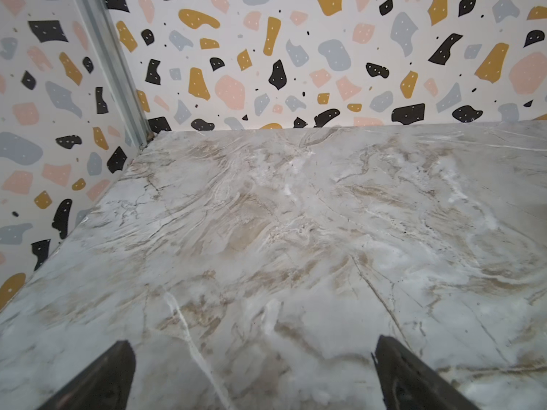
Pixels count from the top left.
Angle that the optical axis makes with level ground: 39°
